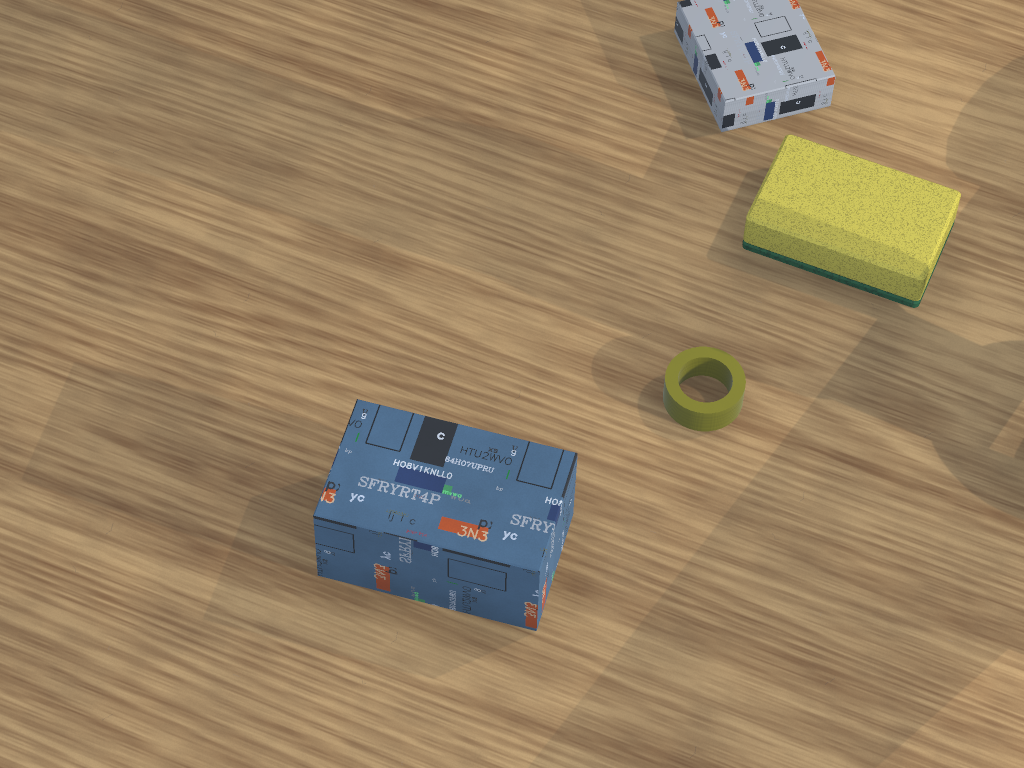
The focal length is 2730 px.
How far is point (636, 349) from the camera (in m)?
1.63
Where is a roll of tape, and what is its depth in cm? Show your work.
Location: (709, 367)
Edge pixels: (704, 347), (704, 430)
Size in the image = 430 - 347 = 83 px
Actual size ≈ 5.0 cm
Distance from the camera = focal length · actual size / size in the image = 2730 · 5.0 / 83 = 164.5 cm
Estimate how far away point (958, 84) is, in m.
1.75
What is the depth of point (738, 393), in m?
1.59
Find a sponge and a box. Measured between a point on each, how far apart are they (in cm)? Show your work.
Sponge: at (851, 220), depth ≈ 164.5 cm
Box: at (753, 59), depth ≈ 171.7 cm
Difference across the image ≈ 11.8 cm
Depth difference = 171.7 - 164.5 = 7.2 cm
Straight-line distance = √(difference across the image² + depth difference²) = √(11.8² + 7.2²) = 13.8 cm
